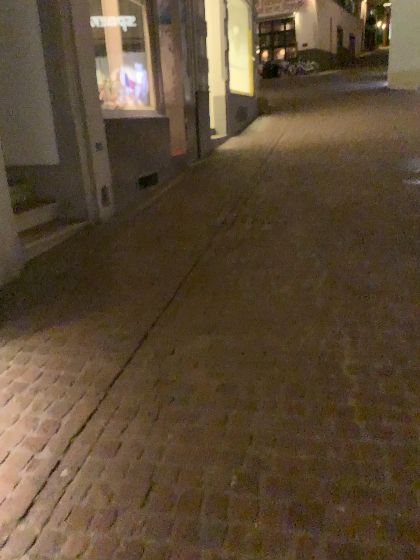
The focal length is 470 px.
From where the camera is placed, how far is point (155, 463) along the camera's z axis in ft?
5.84

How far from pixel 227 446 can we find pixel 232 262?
191 centimetres

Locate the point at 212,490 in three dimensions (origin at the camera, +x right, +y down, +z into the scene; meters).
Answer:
(0.01, 0.76, 1.64)

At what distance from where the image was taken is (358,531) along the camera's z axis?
1449 millimetres

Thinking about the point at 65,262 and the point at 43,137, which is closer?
the point at 65,262

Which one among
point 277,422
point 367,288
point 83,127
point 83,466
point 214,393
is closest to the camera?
point 83,466

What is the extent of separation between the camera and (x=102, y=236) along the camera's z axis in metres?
4.29

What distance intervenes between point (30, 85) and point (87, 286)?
2148 mm

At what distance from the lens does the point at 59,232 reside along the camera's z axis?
4.25 metres

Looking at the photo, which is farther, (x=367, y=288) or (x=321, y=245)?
(x=321, y=245)

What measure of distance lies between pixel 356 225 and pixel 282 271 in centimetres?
118

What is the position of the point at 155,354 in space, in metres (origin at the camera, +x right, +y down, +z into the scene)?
(-0.29, 0.43, 2.49)

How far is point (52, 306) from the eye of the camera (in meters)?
3.03

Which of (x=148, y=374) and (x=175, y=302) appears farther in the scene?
(x=175, y=302)

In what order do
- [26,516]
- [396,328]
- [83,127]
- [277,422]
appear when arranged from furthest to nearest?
[83,127] > [396,328] > [277,422] > [26,516]

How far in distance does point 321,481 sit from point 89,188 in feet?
11.6

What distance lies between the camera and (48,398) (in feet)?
7.21

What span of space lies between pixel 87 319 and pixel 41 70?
259 cm

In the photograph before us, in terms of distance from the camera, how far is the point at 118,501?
5.36 ft

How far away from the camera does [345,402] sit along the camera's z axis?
2.00m

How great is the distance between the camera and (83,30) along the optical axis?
4.12 metres

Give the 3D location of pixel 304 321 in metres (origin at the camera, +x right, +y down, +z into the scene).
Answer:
(0.54, 0.27, 2.66)

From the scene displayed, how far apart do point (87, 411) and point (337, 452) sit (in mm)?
1083
